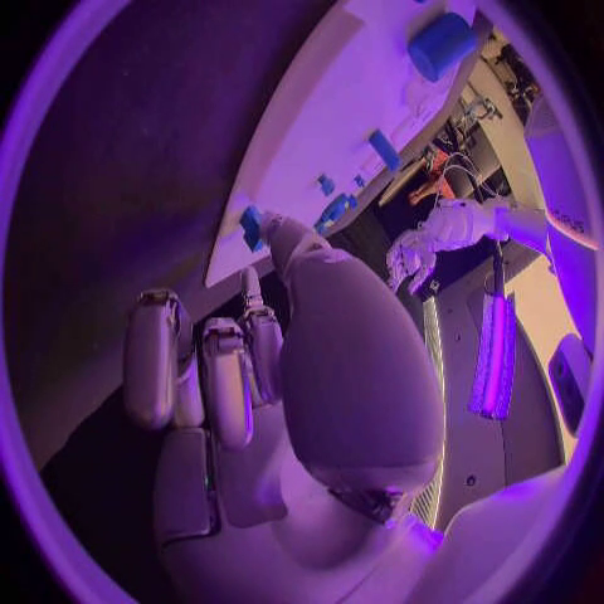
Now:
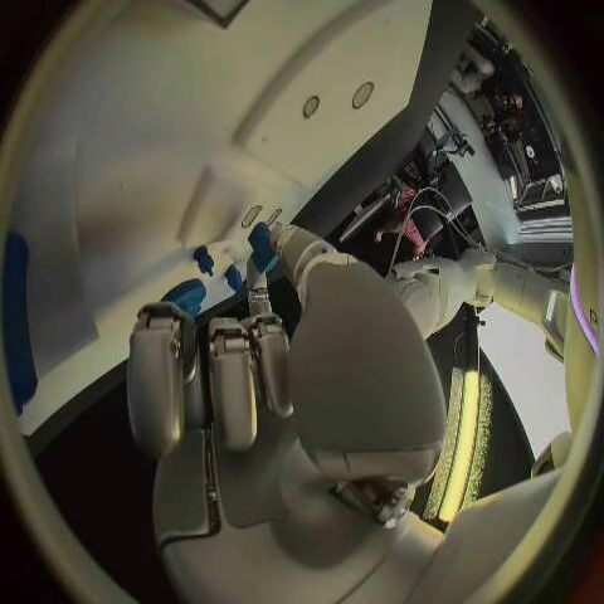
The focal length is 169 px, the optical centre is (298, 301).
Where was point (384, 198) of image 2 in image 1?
[420, 161]
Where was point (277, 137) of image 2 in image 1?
[401, 134]
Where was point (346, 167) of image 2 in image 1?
[409, 143]
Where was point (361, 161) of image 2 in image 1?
[415, 138]
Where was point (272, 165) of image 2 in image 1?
[395, 143]
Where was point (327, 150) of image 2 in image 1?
[408, 136]
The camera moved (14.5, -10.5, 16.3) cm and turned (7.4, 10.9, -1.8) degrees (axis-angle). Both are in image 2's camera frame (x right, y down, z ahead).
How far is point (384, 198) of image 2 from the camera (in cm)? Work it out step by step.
Same point in image 1: (420, 161)
Lens distortion: too large to triangulate
Estimated depth ≈ 122.7 cm
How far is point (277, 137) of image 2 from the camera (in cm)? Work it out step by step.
Same point in image 1: (401, 134)
Lens distortion: too large to triangulate
Estimated depth ≈ 8.3 cm
